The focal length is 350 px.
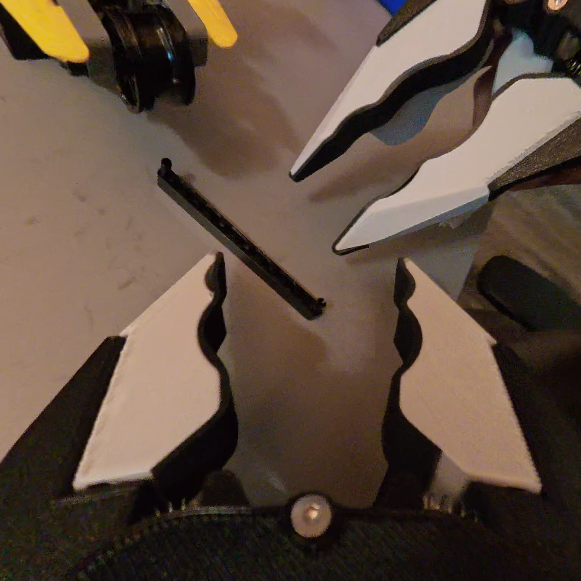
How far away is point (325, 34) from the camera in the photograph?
282 millimetres

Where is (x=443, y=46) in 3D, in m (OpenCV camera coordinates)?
(0.061, -0.096, 0.133)

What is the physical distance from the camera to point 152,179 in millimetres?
178

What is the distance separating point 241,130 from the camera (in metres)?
0.211

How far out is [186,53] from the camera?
0.120 metres

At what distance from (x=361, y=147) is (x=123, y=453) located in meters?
0.233

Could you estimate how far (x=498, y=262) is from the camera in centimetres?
38.4

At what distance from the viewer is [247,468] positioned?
0.461ft

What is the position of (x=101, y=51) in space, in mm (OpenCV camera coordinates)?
(-56, -73, 112)

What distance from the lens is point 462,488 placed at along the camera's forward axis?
0.059 m

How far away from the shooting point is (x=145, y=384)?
0.264 ft

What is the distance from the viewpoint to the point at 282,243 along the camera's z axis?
189 millimetres

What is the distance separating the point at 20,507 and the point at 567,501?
89 mm

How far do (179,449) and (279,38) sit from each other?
288 mm

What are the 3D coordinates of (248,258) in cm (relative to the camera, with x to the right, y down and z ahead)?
(-1.9, -1.6, 17.3)
